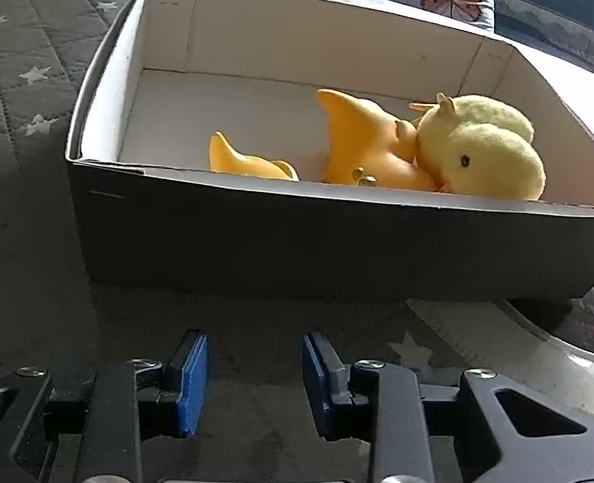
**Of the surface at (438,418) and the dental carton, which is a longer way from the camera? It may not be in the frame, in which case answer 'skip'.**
skip

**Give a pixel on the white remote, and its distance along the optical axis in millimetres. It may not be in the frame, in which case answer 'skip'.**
skip

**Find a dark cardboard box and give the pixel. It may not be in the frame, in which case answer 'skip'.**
(355,245)

